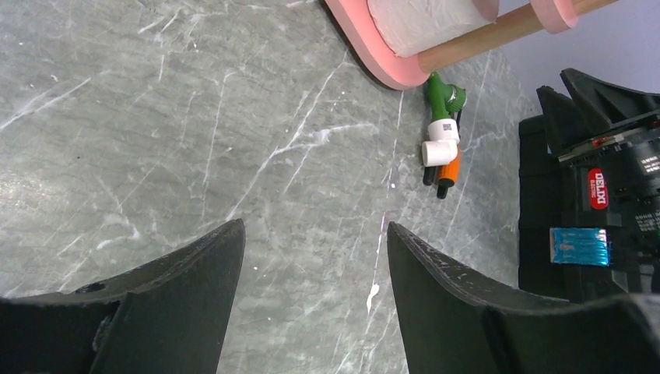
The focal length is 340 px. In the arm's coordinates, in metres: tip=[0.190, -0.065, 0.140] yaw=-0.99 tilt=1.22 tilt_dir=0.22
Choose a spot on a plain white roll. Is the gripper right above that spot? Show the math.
Plain white roll: at (418, 23)
Going straight down, the gripper lands at: (192, 236)
Gap right in the picture ~ 0.182 m
Gap up in the picture ~ 0.225 m
Picture right, in the arm's axes = (cos(yaw), sin(yaw)) = (cos(-0.99), sin(-0.99)) = (0.549, -0.836)
Picture up, in the arm's axes = (-sin(yaw), cos(yaw)) = (0.836, 0.549)
Move = gap right * picture right + gap up * picture up = 0.182 * (0.549, -0.836) + 0.225 * (0.836, 0.549) = (0.288, -0.029) m
New position = tip + move = (0.190, -0.065) + (0.288, -0.029) = (0.478, -0.094) m
Length of the move = sqrt(0.288**2 + (-0.029)**2) = 0.289 m
Lined up (within 0.02 m)? 0.289 >= 0.02, so no
